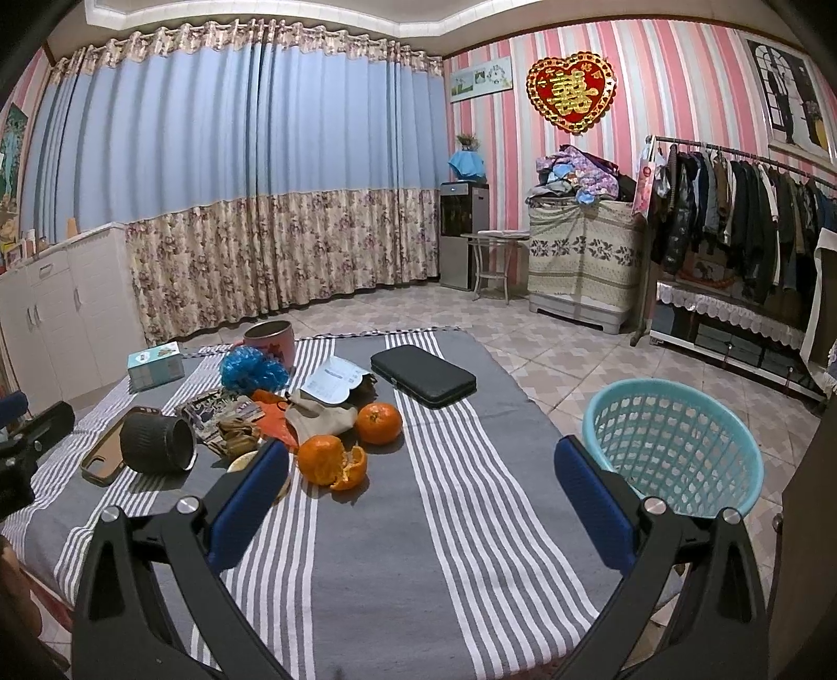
[request] what is distance between the teal basket at [675, 440] and the paper slip at [337, 382]
(A) 89.4 centimetres (B) 47.9 centimetres
[reply] (B)
[request] Grasp planning: width of the whole orange at [377, 420]?
(A) 2.6 centimetres (B) 5.0 centimetres
[reply] (B)
[request] what's the real distance the half-peeled orange at [329, 461] to the whole orange at [377, 420]
(A) 3.2 centimetres (B) 6.9 centimetres
[reply] (B)
